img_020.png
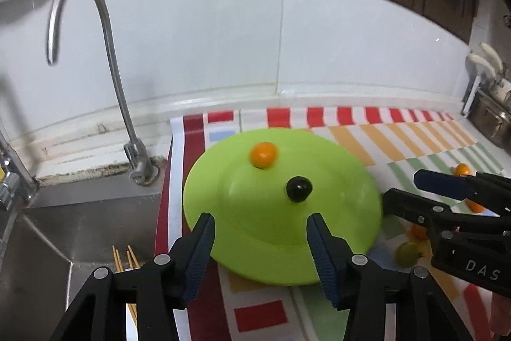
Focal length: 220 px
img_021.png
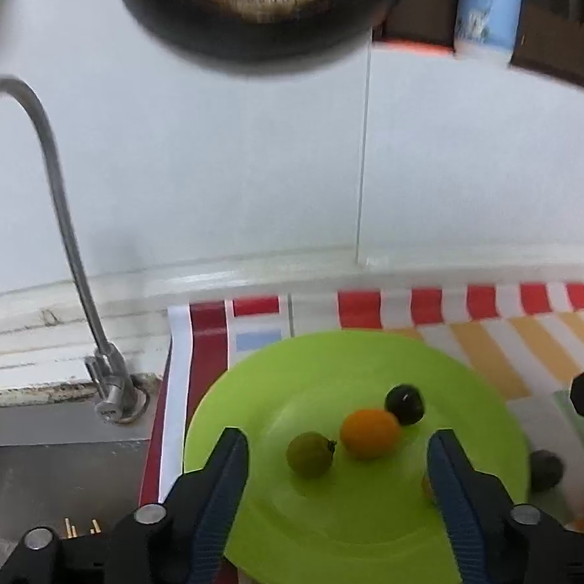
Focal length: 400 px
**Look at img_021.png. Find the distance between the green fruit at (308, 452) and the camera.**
0.228 meters

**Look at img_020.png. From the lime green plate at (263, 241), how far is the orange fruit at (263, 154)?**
0.107 meters

